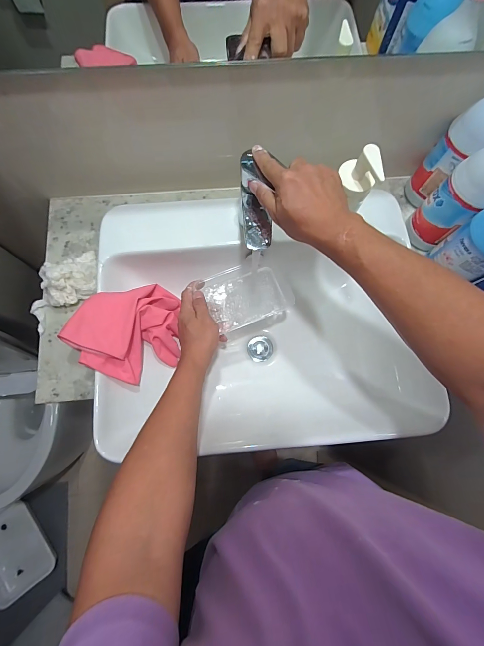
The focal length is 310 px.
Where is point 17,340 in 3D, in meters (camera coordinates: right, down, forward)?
(-0.574, 0.044, 0.784)

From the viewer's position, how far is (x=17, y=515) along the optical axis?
114.6 cm

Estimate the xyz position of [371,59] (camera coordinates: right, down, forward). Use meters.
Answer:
(0.219, -0.445, 0.519)

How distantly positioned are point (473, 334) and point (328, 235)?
17.8cm

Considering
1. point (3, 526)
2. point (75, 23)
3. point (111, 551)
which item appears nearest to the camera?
point (111, 551)

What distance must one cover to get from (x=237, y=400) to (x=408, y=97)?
626 mm

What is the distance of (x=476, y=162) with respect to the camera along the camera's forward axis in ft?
1.429

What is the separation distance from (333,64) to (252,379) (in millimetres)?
582

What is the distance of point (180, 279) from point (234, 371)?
21.5 cm

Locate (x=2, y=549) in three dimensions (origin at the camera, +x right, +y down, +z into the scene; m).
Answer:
(-0.863, 0.817, 1.104)

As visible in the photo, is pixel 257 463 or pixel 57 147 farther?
pixel 257 463

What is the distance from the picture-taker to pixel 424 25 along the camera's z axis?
0.534 meters

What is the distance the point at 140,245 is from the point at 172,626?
531 mm

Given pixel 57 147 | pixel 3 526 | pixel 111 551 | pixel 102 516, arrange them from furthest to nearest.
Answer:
1. pixel 3 526
2. pixel 57 147
3. pixel 102 516
4. pixel 111 551

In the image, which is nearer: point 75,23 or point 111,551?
point 111,551

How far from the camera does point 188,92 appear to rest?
55.3 centimetres

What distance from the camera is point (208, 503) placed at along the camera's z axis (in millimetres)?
1193

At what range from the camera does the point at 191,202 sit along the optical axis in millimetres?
618

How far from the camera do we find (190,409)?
427 mm

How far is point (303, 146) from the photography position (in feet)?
2.045

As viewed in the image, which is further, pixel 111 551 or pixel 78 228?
pixel 78 228

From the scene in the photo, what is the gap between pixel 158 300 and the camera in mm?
555

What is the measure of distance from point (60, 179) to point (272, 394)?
585mm
